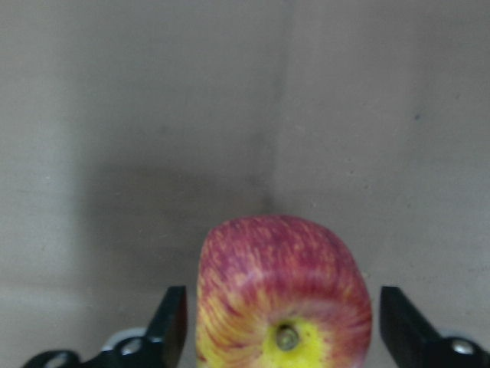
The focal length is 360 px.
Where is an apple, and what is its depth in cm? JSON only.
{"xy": [285, 303], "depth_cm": 11.0}
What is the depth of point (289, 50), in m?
0.151
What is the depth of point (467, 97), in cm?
15.3
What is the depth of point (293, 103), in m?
0.156
